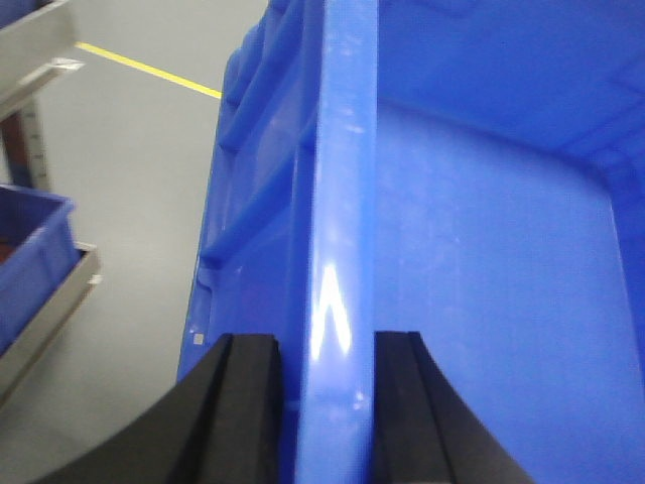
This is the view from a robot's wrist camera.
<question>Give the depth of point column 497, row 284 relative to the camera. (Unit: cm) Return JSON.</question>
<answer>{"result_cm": 32.5}</answer>
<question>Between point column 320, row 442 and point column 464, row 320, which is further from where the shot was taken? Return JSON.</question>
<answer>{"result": "point column 464, row 320"}</answer>
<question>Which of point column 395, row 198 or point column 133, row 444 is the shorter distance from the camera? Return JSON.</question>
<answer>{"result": "point column 133, row 444"}</answer>
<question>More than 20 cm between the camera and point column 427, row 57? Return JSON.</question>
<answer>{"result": true}</answer>
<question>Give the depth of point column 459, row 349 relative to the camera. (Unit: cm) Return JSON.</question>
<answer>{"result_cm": 29.9}</answer>
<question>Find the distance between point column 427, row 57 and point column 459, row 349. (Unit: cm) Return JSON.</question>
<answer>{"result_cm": 17.3}</answer>
